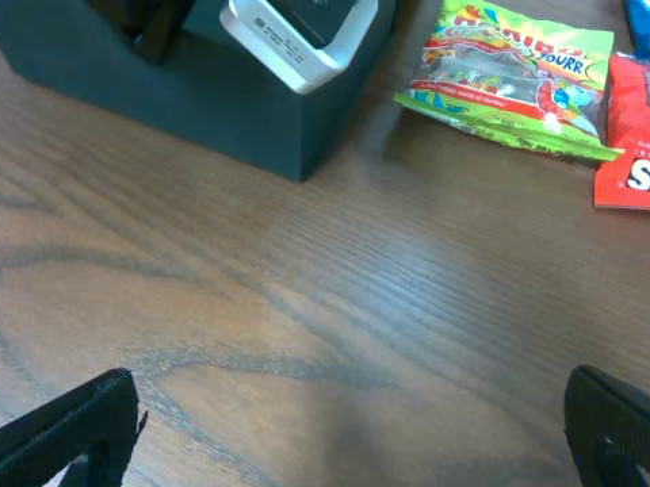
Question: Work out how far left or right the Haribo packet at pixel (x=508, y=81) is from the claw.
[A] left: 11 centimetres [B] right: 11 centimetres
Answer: B

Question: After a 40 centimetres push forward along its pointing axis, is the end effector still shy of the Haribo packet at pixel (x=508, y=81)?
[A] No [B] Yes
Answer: A

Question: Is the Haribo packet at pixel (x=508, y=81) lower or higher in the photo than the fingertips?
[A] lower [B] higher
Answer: B

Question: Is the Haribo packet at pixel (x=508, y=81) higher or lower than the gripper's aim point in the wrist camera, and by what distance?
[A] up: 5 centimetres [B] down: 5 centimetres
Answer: A

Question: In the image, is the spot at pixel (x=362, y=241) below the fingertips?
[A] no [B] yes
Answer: A

